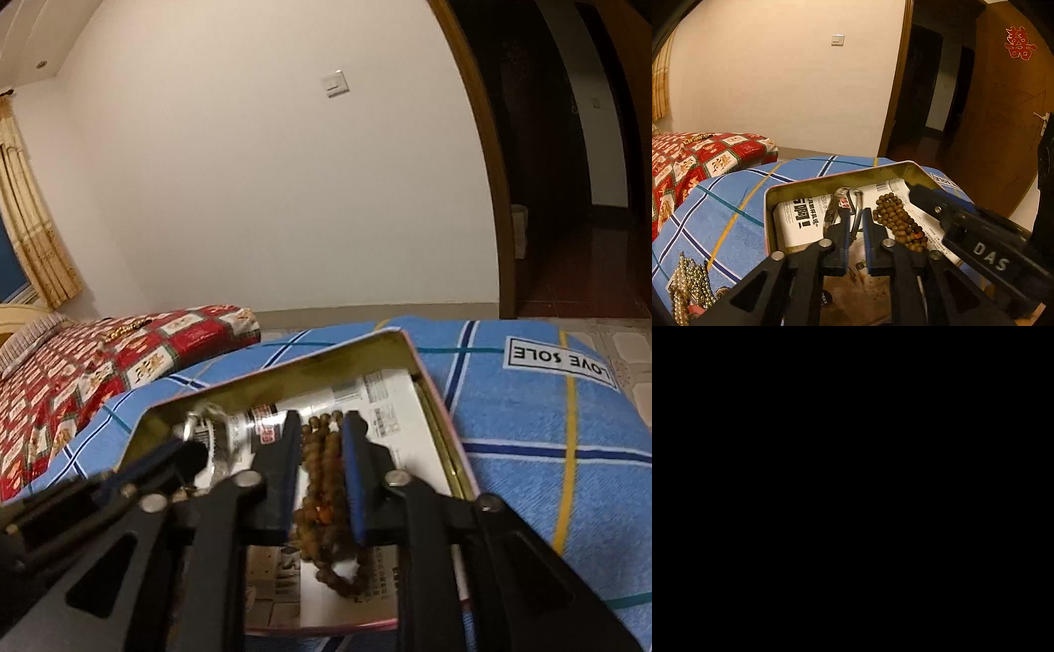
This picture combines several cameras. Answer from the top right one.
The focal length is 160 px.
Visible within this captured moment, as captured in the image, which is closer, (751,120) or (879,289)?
(879,289)

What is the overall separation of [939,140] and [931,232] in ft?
9.949

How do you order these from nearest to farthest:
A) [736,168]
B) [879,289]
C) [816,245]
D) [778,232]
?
1. [816,245]
2. [879,289]
3. [778,232]
4. [736,168]

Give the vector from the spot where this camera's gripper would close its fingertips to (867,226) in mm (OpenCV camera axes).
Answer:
(8, 0, -36)

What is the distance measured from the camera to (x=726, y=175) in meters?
0.183

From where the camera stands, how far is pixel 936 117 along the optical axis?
8.236ft

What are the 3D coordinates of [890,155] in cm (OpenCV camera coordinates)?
(39.8, -20.0, 167.7)

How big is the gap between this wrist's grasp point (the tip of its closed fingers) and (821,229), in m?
0.053

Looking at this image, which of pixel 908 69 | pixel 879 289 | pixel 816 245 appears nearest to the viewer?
pixel 816 245

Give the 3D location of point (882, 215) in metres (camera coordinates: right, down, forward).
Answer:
(0.033, 0.050, 0.174)

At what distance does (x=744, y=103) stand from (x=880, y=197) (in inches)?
58.00

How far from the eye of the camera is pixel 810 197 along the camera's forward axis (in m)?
0.177

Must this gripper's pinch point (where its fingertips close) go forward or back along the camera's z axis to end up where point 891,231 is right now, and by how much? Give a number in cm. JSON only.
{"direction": "forward", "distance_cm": 2.9}

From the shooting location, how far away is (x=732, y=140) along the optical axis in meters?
0.331

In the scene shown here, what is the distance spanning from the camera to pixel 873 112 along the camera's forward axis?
3.567 ft

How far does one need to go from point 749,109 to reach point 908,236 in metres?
1.498

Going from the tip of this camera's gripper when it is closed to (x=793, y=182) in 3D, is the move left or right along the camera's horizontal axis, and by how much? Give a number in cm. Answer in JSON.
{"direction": "left", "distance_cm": 6.4}

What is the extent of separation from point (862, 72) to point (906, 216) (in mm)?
1068

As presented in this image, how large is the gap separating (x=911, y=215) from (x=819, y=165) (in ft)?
0.525

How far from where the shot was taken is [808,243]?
0.142 meters

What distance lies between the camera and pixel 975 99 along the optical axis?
948 mm

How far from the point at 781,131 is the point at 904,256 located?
1368 millimetres

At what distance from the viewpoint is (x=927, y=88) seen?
2186 mm

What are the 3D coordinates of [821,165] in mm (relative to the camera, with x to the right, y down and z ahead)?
(-55, -12, 249)

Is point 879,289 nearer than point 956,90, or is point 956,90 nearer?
point 879,289

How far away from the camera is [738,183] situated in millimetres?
179

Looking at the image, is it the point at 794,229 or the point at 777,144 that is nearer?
the point at 794,229
